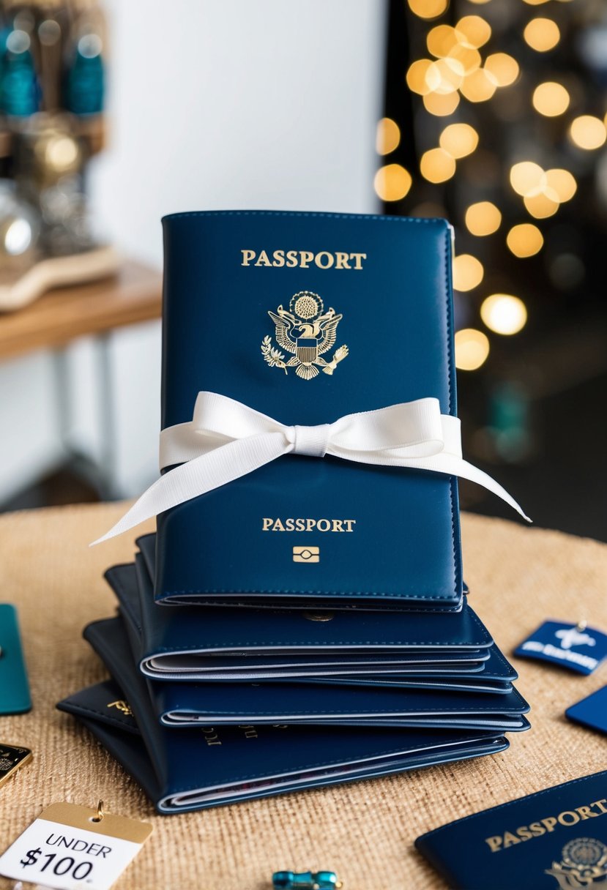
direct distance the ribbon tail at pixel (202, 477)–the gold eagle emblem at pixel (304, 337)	63 millimetres
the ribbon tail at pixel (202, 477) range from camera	514 millimetres
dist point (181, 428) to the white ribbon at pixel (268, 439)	33 millimetres
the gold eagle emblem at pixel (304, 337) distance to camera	533 millimetres
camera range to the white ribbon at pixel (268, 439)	515 millimetres
